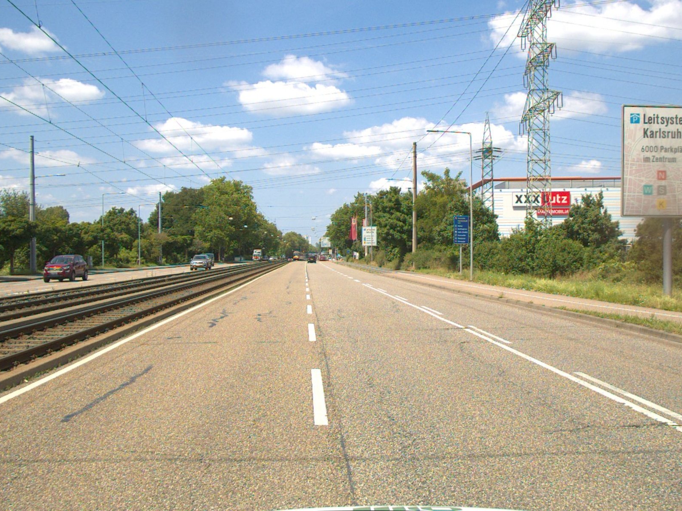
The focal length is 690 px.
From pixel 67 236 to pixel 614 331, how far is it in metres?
61.0

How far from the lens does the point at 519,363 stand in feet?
32.0

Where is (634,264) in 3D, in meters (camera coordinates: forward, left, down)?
(33.68, -14.63, 0.42)

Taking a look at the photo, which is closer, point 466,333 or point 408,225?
point 466,333

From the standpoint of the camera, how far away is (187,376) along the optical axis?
8832 mm

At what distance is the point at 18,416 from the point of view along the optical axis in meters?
6.81

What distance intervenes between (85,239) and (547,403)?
7353cm

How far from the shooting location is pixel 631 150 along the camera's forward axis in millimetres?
19429

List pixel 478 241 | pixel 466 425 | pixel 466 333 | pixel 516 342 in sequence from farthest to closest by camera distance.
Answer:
pixel 478 241 > pixel 466 333 > pixel 516 342 > pixel 466 425

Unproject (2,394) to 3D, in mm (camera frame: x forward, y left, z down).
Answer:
(7582, 3642, 1427)

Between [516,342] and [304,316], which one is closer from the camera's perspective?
[516,342]

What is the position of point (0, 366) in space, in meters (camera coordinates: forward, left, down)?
(9.93, 4.79, 1.49)

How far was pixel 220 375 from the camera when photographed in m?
8.92

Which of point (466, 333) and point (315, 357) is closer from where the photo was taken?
point (315, 357)

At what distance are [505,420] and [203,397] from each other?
3298 mm

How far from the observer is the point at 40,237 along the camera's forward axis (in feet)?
191

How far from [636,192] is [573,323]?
19.9 ft

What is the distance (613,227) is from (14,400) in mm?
61942

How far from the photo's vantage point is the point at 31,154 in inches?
2415

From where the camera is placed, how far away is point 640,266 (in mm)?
33483

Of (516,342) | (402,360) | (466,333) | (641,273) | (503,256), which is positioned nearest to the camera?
(402,360)

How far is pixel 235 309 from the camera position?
19.7 m

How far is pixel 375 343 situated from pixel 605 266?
25345mm
